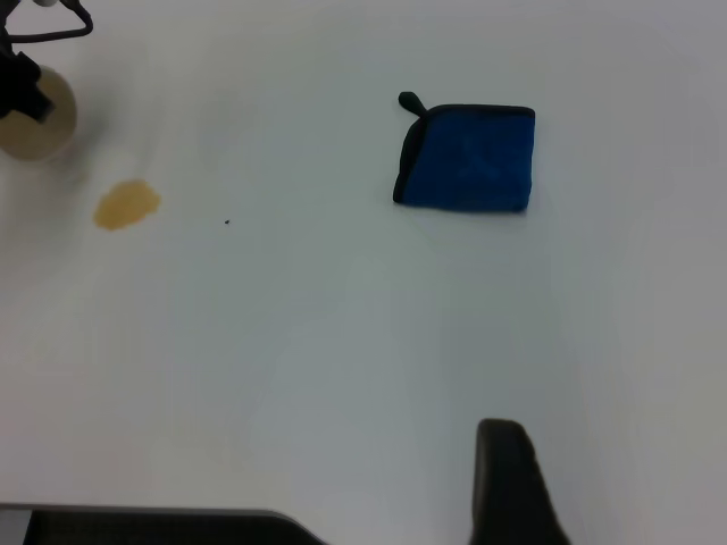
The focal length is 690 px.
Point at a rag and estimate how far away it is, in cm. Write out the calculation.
Pixel: (470, 159)
Opposite edges: (402, 150), (531, 158)
Span in pixels = sqrt((531 - 402)**2 + (158 - 150)**2) = 129 px
Physical span ~ 11.2 cm
Depth = focal length * physical span / span in pixels = 690 * 11.2 / 129 = 59.9 cm
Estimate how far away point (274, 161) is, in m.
0.633
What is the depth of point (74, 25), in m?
0.756
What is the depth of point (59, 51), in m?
0.734
